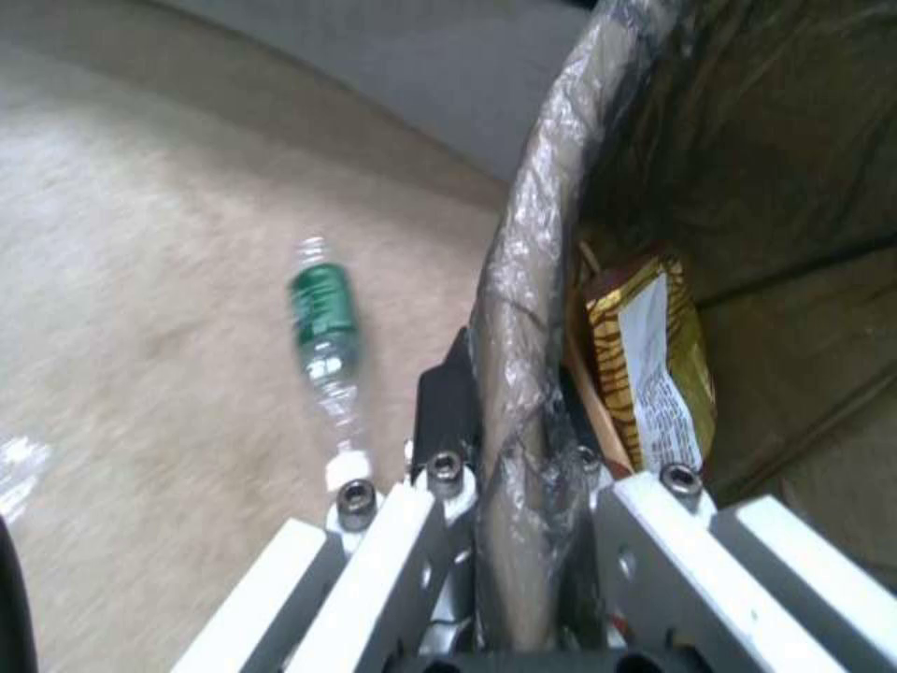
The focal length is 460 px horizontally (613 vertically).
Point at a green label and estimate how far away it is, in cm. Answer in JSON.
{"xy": [319, 291], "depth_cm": 42.7}
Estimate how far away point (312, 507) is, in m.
0.405
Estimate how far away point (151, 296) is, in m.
0.440
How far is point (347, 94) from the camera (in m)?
0.576
